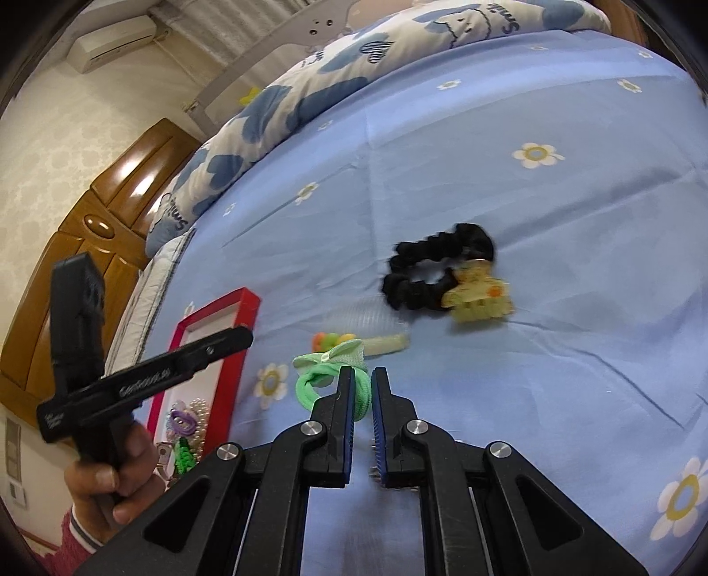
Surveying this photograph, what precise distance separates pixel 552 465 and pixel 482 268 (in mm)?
123

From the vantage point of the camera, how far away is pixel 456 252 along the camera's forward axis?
0.188 metres

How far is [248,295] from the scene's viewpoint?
313 millimetres

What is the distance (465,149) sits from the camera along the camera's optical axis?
0.837ft

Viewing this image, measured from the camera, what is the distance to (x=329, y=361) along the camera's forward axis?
13.8 cm

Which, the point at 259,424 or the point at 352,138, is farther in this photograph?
the point at 352,138

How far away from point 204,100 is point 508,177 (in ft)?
6.051

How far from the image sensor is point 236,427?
0.768 ft

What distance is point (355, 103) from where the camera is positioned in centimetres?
55.7

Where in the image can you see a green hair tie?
(325, 379)

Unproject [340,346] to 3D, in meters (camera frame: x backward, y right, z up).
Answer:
(-0.140, -0.010, -0.022)

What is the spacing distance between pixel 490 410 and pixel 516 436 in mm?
22

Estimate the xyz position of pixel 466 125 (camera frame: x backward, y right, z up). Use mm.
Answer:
(-277, 138, 231)

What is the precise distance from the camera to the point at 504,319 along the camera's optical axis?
15.5 centimetres

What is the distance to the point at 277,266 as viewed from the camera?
1.122 ft

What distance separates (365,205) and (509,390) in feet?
0.797

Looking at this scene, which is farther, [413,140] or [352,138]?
[352,138]
